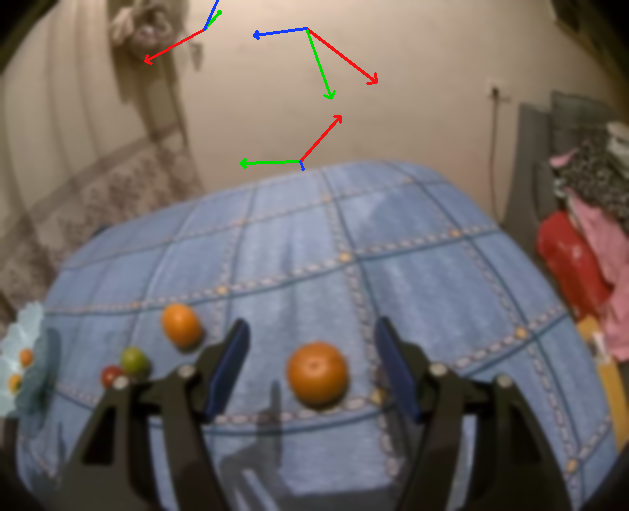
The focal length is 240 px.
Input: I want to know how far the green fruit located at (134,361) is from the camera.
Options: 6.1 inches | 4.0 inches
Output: 6.1 inches
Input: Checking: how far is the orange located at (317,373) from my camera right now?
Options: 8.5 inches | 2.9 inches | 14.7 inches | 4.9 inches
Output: 4.9 inches
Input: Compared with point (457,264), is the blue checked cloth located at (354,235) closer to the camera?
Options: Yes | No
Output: No
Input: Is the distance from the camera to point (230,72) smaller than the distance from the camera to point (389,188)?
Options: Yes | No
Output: No
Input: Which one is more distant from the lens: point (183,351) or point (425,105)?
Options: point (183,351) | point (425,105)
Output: point (425,105)
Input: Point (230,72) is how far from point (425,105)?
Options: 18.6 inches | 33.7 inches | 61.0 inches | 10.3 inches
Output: 33.7 inches
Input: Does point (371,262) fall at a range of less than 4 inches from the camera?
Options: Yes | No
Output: No
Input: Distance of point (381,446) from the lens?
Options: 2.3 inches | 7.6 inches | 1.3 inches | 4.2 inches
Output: 4.2 inches
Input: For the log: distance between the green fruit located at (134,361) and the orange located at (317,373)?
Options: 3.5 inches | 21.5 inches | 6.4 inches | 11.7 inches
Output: 6.4 inches
